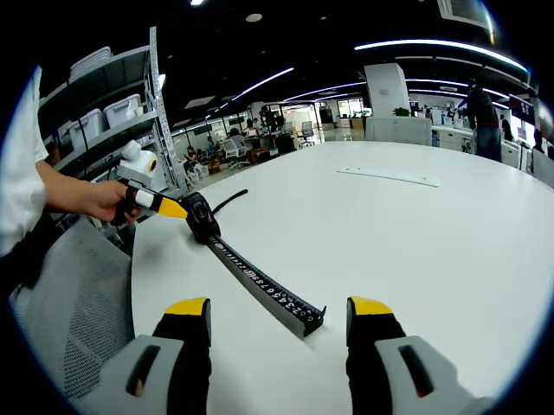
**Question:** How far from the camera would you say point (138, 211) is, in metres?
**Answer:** It's about 0.265m away.

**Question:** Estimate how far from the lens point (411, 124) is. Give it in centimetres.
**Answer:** I'd say 74.9cm.

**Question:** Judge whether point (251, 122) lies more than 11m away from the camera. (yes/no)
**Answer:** No

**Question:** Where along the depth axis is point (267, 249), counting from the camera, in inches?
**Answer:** It's 10.3in away.

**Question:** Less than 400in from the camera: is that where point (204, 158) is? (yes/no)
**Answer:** Yes

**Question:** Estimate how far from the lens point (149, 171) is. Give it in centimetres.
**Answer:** Maybe 28.5cm.

